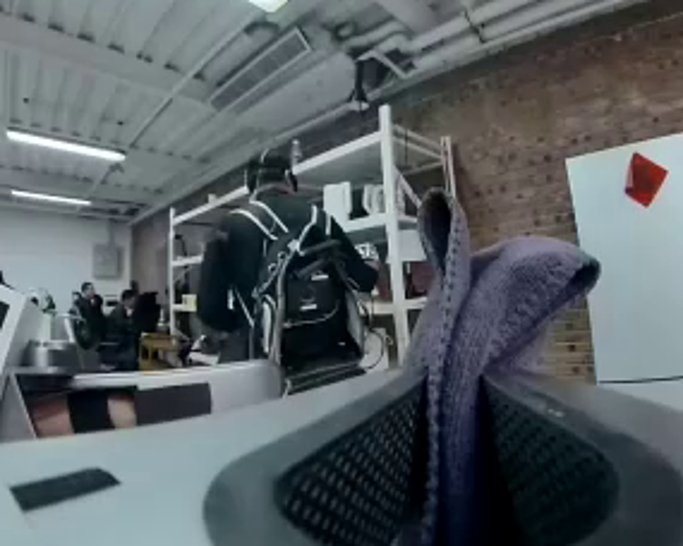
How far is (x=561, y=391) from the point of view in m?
0.088

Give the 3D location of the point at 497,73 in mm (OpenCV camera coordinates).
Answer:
(925, -1242, 1873)

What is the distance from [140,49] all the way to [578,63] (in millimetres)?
3101

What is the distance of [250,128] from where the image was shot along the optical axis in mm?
3520

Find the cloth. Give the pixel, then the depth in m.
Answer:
(473, 360), 0.101 m

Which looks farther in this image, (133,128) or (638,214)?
(133,128)

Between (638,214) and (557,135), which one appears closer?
(638,214)

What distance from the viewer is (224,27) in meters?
2.230

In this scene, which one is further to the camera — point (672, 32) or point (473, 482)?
point (672, 32)

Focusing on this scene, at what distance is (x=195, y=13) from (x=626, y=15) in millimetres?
2737

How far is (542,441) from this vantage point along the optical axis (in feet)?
0.255

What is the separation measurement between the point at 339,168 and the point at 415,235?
652 millimetres

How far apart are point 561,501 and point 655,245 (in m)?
1.290

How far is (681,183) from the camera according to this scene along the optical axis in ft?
2.688

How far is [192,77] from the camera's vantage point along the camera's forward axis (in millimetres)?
2874

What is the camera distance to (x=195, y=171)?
4.901m

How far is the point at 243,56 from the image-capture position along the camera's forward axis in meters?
2.597

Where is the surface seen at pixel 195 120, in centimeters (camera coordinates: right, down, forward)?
(-161.4, -151.9, 368.7)
